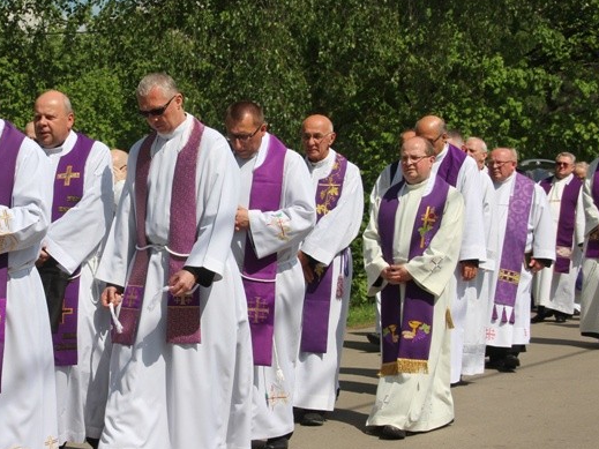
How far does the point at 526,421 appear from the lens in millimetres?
9930

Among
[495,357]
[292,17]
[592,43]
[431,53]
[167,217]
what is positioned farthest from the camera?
[592,43]

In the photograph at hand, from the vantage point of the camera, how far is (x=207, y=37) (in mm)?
16410

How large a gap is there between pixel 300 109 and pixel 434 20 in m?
3.76

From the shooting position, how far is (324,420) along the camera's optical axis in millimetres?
10197

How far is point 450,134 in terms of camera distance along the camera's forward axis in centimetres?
1208

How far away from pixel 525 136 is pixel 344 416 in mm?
17095

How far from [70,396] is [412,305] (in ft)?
7.81

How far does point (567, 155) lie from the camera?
1892 centimetres

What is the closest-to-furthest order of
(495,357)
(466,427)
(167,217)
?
(167,217) < (466,427) < (495,357)

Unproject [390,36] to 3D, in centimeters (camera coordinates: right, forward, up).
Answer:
(113, 1842, 234)

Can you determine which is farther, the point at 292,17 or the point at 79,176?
the point at 292,17

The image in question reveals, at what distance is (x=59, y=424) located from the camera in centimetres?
848

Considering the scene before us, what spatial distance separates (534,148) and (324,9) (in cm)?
1077

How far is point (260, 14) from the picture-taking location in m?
16.1

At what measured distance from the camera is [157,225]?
794 centimetres

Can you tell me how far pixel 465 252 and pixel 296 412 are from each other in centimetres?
193

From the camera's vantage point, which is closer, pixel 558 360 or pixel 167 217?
pixel 167 217

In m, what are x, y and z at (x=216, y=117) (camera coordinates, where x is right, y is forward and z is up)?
(-0.92, 16.31, 1.18)

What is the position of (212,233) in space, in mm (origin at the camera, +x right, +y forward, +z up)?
(-456, 7777, -49)

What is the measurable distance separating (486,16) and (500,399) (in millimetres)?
9929

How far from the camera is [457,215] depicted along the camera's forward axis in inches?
385

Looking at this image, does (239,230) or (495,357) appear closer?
(239,230)
